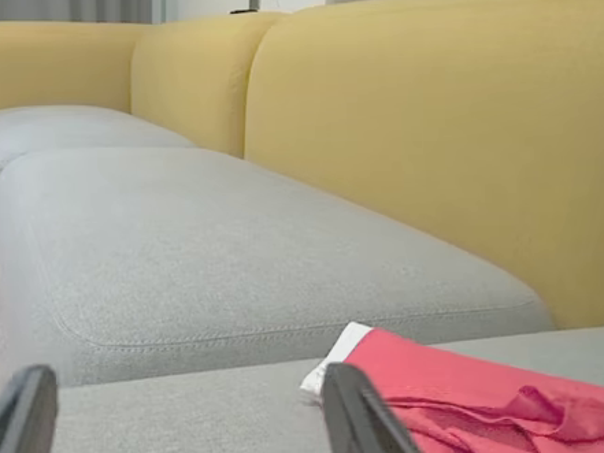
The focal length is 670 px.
What is the distance between the camera and the yellow backrest seen at column 545, row 115 (cm)? Leave out the unit.
Answer:
86.2
Compute the depth of the spot at column 444, row 188 in camera coordinates. (in cm) Leave out the unit.
Answer:
100.8
Compute the depth of the spot at column 180, row 137 in camera coordinates. (in cm) Leave out the unit.
Answer:
193.3
Which one is less deep in the scene, the spot at column 560, row 268 or the spot at column 159, row 147?
Answer:
spot at column 560, row 268
